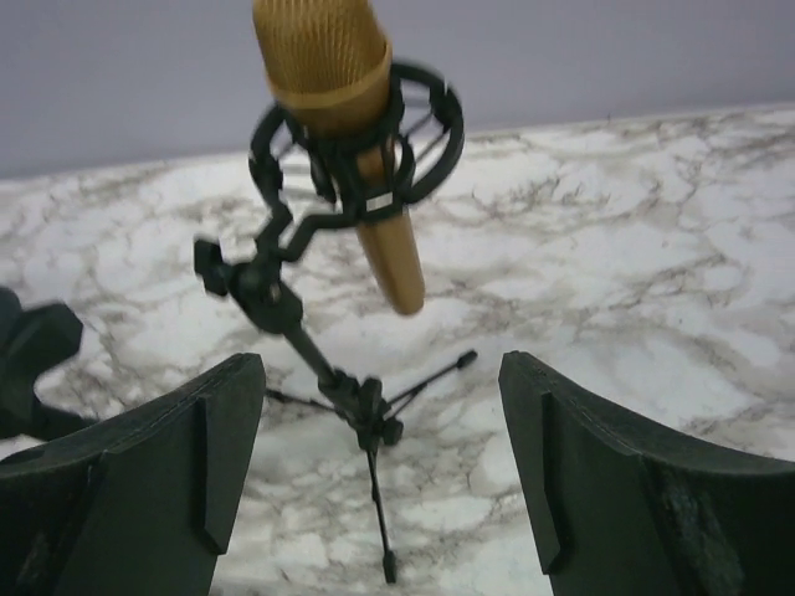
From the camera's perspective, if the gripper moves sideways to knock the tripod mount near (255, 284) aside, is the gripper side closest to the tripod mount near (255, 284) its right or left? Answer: Left.
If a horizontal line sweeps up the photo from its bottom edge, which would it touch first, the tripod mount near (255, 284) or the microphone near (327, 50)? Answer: The tripod mount.
